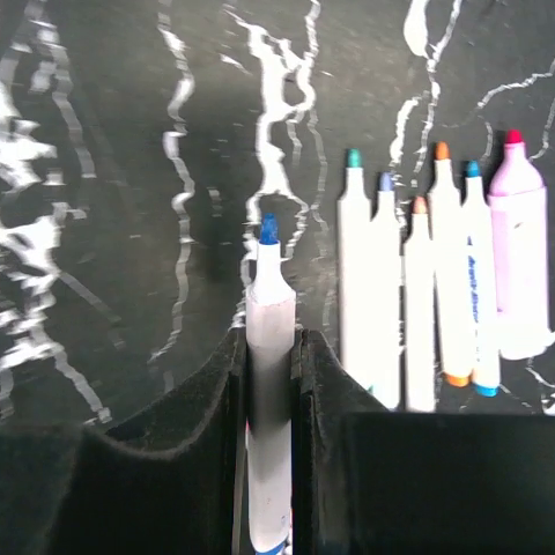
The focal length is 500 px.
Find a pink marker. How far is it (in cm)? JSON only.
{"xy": [517, 191], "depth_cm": 20.6}
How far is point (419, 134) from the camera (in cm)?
20.5
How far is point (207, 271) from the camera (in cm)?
21.2
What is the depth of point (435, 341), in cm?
23.4
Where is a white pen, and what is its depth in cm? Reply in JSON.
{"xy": [269, 291], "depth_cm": 12.8}
